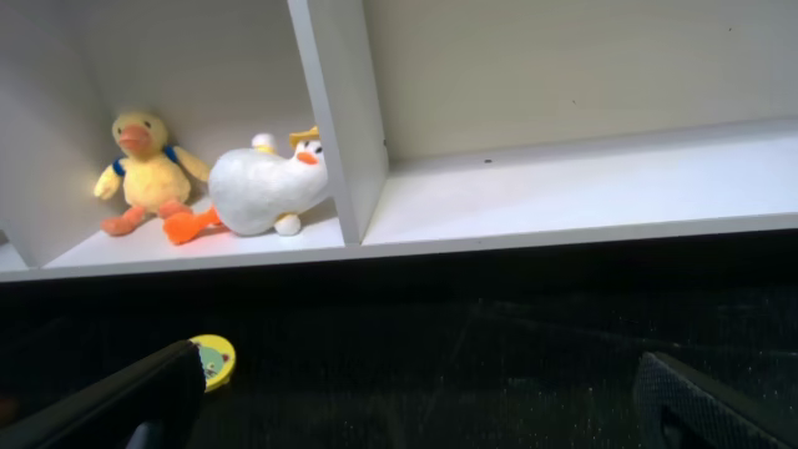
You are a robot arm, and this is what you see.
> If x were measured leftward from the right edge, which of the white duck plush and the image centre would have the higher x, the centre or the object?
The object.
> Suppose the white duck plush moved straight down the image without any sideways drift. Would it end up in the left half of the frame?
Yes.
> Assuming grippers parked at each side edge of the image and the closer one picks things up, will the right gripper pick up the yellow plush duck?
No.
